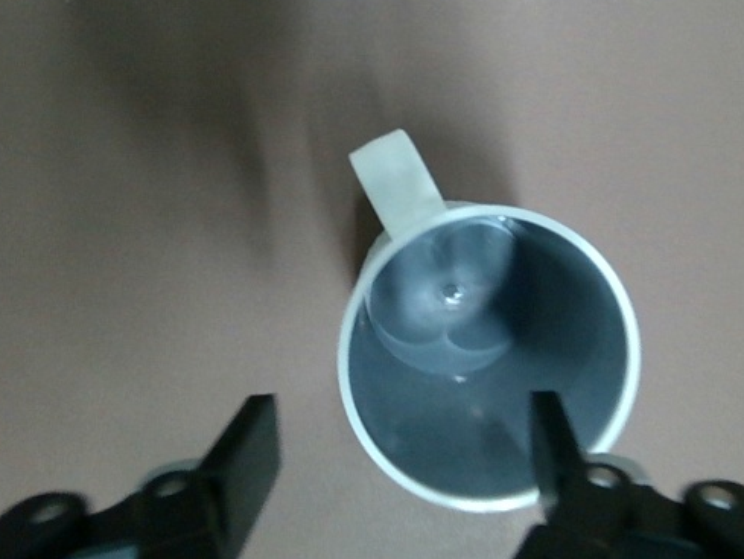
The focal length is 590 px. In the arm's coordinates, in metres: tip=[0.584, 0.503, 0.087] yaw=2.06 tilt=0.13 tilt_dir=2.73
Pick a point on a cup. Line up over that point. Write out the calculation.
Cup: at (487, 351)
Spot straight below the gripper: (397, 344)
Gap right in the picture ≈ 0.036 m
Gap up in the picture ≈ -0.005 m
Picture right, in the arm's axes = (cos(yaw), sin(yaw)) = (cos(2.06), sin(2.06)) = (-0.470, 0.883)
Picture up, in the arm's axes = (-sin(yaw), cos(yaw)) = (-0.883, -0.470)
Move = gap right · picture right + gap up · picture up = 0.036 · (-0.470, 0.883) + (-0.005) · (-0.883, -0.470) = (-0.013, 0.034) m
Target = tip + move = (0.584, 0.503) + (-0.013, 0.034) = (0.571, 0.537) m
Length of the move = √((-0.013)² + 0.034²) = 0.036 m
Lined up already (within 0.02 m)? 0.036 ≥ 0.02, so no
